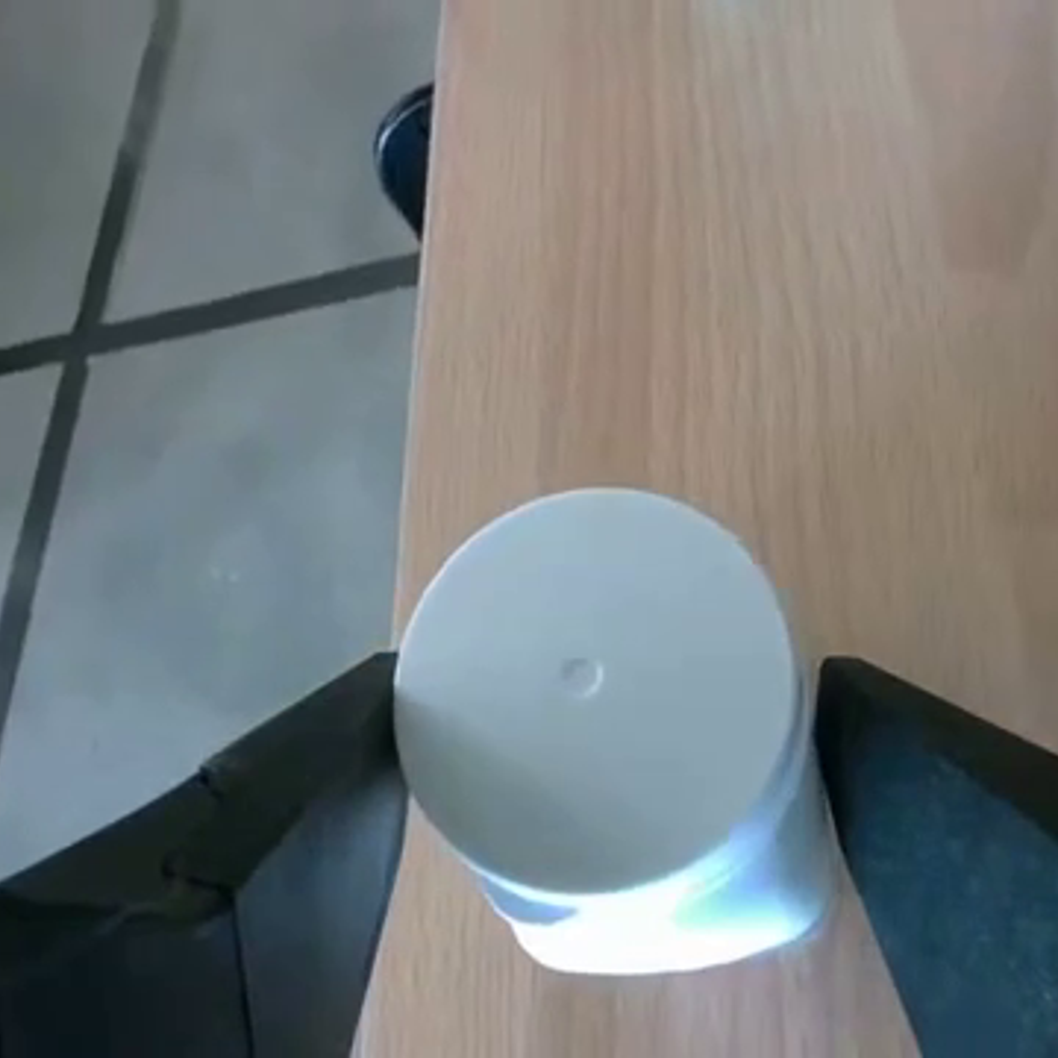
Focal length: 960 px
What's the actual width across the white cap located at (603, 709) (metres)? Just the number. 0.037
